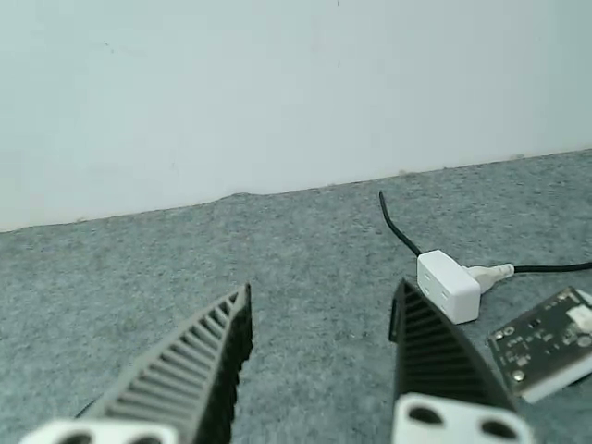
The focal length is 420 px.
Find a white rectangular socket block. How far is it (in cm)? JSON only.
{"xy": [445, 282], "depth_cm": 26.5}
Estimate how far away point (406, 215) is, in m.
0.390
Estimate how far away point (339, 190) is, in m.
0.451
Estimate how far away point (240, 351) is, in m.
0.111
